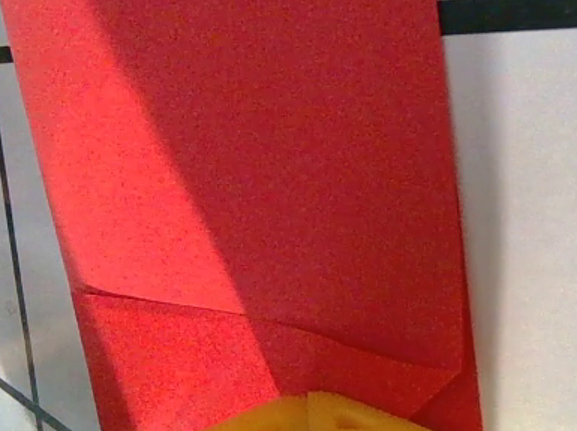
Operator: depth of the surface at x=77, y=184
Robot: About 128 millimetres
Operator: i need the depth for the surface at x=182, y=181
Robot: About 103 millimetres
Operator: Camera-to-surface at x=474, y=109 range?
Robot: About 67 millimetres
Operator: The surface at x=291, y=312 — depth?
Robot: About 92 millimetres
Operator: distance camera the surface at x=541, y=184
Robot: About 64 millimetres
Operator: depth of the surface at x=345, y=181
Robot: About 80 millimetres
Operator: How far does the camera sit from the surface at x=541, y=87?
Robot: About 62 millimetres
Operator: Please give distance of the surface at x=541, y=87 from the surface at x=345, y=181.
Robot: About 28 millimetres
